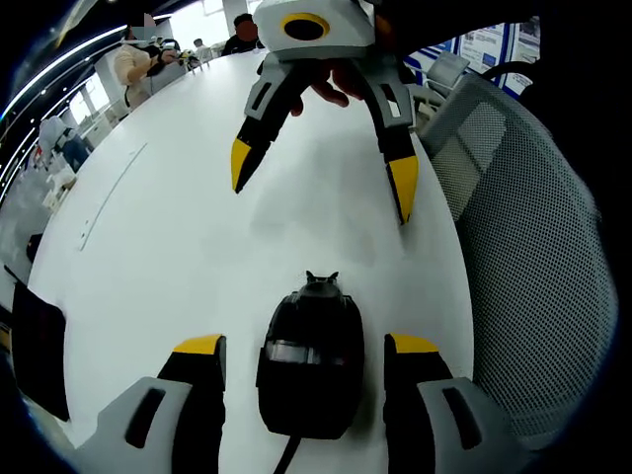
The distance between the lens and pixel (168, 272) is 0.185m.
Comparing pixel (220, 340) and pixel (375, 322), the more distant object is pixel (375, 322).
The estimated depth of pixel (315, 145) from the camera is 0.278m.
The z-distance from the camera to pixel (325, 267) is 0.186m.
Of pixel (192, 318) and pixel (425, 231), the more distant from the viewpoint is pixel (425, 231).
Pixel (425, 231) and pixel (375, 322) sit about 0.114m from each other.
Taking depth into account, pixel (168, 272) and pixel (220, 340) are 0.144m apart.
